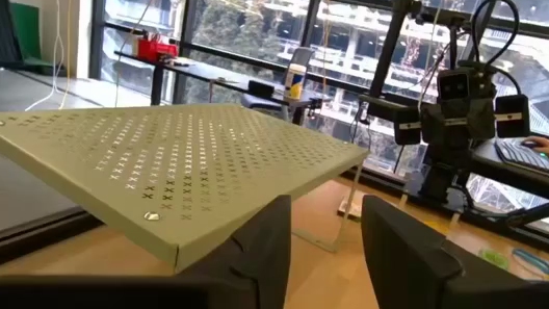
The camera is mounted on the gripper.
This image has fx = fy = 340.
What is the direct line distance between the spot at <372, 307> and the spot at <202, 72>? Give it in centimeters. roughly 227.5 centimeters
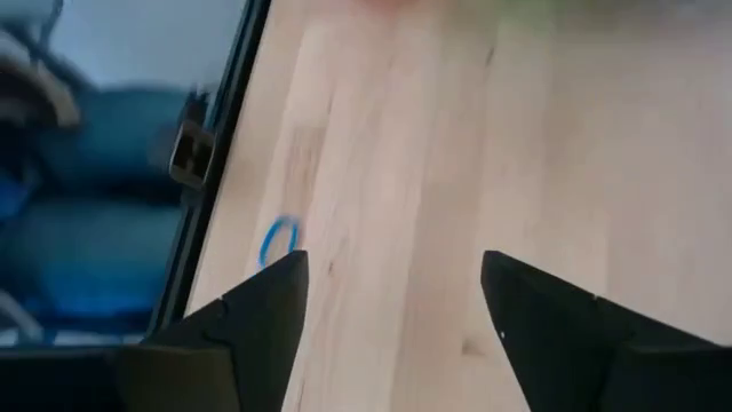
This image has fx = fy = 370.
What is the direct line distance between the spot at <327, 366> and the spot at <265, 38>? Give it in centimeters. roughly 32.6 centimeters
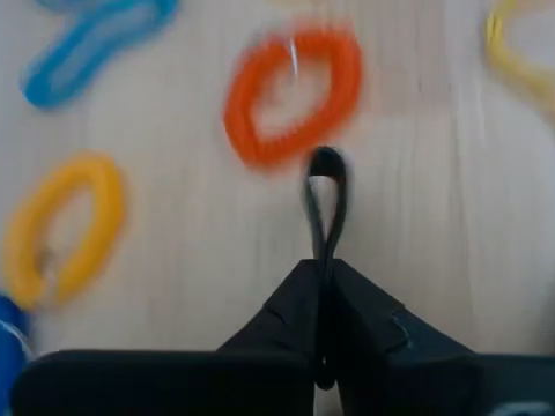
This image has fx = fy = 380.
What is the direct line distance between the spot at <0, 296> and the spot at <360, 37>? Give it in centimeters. roughly 17.0 centimeters
